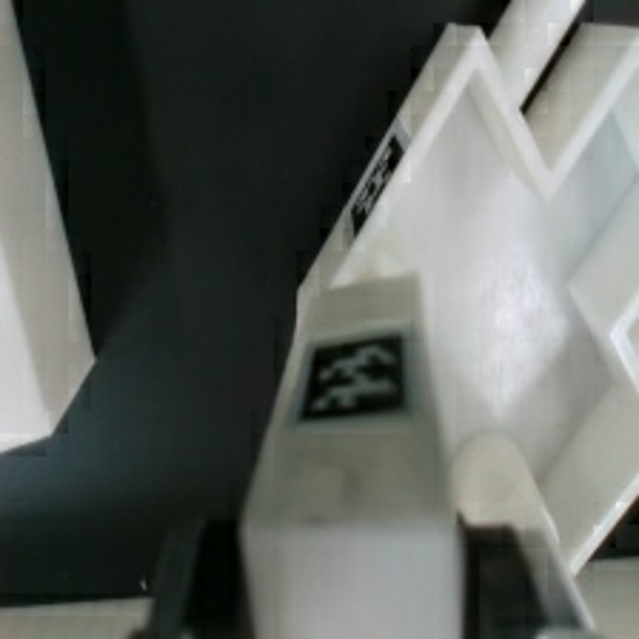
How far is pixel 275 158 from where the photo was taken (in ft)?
0.482

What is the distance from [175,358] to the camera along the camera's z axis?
0.525 feet

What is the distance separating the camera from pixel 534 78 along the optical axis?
0.130m

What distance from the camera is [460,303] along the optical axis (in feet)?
0.523

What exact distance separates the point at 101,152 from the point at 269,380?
69 mm

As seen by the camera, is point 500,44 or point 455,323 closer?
point 500,44

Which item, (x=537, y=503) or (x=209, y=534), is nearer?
(x=209, y=534)

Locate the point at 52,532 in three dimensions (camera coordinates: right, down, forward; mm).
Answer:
(-103, 47, 172)

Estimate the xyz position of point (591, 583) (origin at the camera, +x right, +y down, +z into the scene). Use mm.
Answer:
(107, 60, 180)

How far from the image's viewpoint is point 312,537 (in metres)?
0.065

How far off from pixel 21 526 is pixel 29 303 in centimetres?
7.2

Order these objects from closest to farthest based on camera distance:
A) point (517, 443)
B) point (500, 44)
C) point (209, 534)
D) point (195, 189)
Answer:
point (209, 534) < point (500, 44) < point (195, 189) < point (517, 443)

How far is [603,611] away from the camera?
0.174 meters

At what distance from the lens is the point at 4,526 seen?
0.561 feet

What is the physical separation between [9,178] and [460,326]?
145mm

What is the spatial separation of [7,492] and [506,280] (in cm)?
18.7

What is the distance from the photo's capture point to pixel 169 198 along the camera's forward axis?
14.8cm

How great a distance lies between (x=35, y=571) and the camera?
176mm

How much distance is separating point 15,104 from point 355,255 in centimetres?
10.5

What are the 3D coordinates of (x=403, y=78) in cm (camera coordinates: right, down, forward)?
(2.5, -4.2, 14.3)

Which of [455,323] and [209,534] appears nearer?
[209,534]

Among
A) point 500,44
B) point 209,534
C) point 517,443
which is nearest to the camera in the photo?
point 209,534

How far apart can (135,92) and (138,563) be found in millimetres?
101
